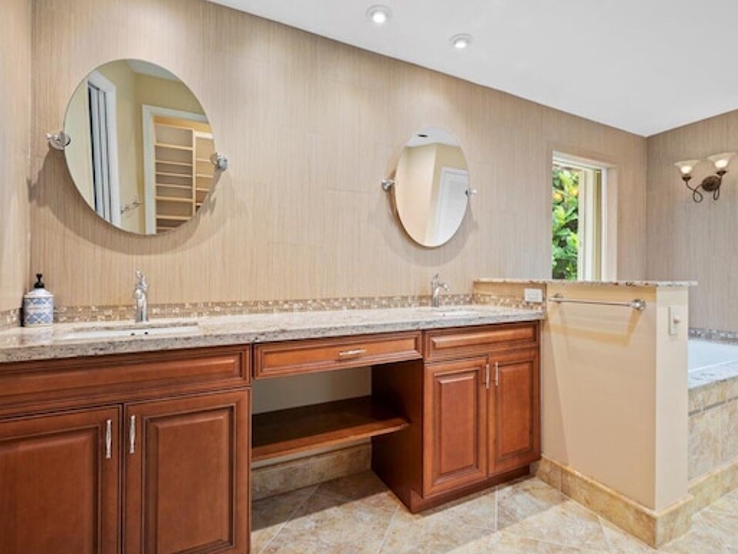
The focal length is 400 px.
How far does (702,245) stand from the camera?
324cm

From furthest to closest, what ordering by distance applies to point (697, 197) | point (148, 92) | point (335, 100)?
point (697, 197)
point (335, 100)
point (148, 92)

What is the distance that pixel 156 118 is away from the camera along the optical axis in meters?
1.89

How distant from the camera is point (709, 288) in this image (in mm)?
3175

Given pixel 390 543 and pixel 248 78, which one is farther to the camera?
pixel 248 78

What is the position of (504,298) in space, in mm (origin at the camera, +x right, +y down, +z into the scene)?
(839, 132, 2447)

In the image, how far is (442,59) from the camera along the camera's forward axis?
2.45 meters

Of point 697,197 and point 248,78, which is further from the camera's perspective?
point 697,197

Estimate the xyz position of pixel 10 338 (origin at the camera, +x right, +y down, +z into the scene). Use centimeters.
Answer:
(-110, 19, 130)

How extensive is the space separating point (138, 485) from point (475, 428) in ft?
4.60

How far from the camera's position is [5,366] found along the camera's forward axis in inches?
45.7

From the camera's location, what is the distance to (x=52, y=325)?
1659 millimetres

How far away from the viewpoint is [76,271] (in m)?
1.75

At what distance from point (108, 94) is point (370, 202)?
51.9 inches

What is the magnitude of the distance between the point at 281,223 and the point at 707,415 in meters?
2.32

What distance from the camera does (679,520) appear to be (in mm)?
1690

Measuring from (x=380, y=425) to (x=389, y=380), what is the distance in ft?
0.87

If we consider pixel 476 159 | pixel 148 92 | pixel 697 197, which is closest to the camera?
pixel 148 92

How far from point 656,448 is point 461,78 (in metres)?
2.37

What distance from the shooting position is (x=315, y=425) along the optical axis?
191cm

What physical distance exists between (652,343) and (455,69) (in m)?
1.96

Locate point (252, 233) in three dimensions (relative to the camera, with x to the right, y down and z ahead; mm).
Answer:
(-580, -218, 2059)

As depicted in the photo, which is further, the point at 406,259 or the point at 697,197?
the point at 697,197
